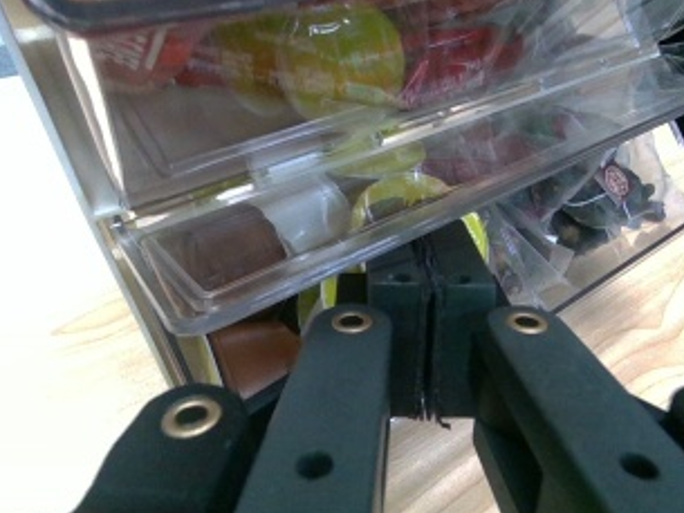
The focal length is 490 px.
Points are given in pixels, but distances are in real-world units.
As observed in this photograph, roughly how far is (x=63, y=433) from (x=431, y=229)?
19.8 cm

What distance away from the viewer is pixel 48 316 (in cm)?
25.0

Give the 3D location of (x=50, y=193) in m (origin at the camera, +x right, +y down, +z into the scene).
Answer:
(-0.169, -0.037, 0.296)

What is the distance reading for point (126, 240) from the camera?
0.402 ft

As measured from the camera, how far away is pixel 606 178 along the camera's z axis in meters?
0.238

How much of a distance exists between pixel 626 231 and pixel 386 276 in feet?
0.711

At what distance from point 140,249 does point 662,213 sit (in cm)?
24.4

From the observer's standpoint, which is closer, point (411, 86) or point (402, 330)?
point (402, 330)

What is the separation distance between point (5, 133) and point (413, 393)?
339 millimetres

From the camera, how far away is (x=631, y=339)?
27.5cm

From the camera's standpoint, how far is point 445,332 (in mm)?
84

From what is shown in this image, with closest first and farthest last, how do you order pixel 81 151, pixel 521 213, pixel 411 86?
pixel 81 151 → pixel 411 86 → pixel 521 213

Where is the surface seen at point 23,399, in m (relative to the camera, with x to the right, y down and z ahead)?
(-0.141, 0.064, 0.226)

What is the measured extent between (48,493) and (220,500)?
0.198 metres

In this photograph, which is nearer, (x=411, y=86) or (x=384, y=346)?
(x=384, y=346)

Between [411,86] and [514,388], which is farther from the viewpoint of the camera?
[411,86]

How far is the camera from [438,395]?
87 mm

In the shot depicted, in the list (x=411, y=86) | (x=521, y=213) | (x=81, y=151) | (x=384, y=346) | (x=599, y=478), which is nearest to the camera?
(x=599, y=478)

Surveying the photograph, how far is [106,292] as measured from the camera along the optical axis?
261mm

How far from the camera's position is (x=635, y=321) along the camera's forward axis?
283 millimetres

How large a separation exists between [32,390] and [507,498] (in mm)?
230

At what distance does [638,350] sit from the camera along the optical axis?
0.271m

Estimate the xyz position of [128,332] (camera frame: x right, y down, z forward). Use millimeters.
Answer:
(-105, 38, 249)
